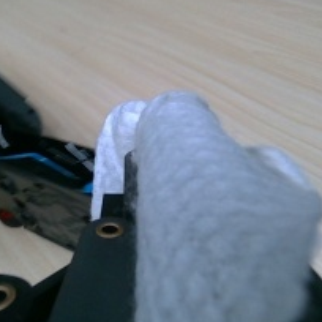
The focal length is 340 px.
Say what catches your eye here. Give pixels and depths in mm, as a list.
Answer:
- car [30, 174]: 131 mm
- folded white wipe [216, 221]: 68 mm

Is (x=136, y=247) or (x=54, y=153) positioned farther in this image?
(x=54, y=153)

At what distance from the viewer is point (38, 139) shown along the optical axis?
15.0cm

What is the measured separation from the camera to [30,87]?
0.268m

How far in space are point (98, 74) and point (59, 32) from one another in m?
0.088

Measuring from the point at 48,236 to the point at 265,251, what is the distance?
0.137m

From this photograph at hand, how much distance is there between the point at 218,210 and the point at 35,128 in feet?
0.383

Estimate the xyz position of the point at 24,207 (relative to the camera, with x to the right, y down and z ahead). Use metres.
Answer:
(-0.067, 0.023, 0.162)

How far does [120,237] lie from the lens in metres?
0.072

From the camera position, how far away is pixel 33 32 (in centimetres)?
32.6

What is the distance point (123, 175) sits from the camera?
102 mm

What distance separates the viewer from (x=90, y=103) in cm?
25.2

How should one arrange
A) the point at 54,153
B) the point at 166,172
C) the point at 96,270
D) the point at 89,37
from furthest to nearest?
the point at 89,37 → the point at 54,153 → the point at 166,172 → the point at 96,270

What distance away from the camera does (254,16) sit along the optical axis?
1.064ft

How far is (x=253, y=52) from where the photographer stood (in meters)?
0.285

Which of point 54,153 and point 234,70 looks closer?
point 54,153

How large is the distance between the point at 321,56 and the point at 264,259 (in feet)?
0.856

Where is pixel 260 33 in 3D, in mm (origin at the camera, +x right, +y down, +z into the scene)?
(86, -111, 304)
